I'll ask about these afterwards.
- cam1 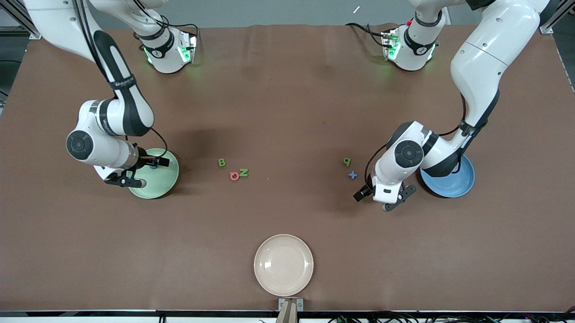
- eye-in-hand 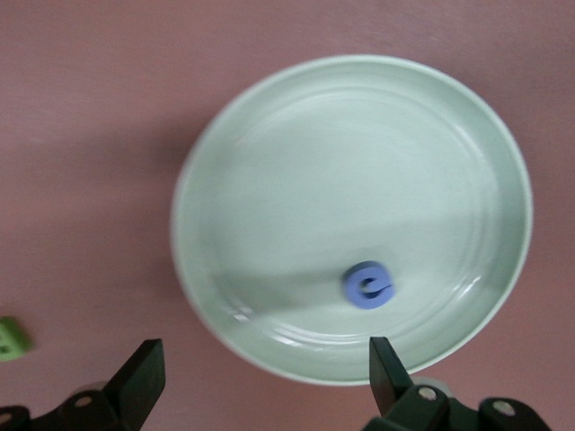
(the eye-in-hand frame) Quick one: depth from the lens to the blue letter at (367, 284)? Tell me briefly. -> About 221 mm from the camera.
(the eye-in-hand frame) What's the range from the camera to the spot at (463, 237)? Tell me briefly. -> 212 mm.
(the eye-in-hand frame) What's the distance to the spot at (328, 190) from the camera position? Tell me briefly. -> It's about 207 mm away.
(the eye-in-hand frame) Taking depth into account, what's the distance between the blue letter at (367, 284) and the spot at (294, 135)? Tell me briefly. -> Roughly 104 mm.
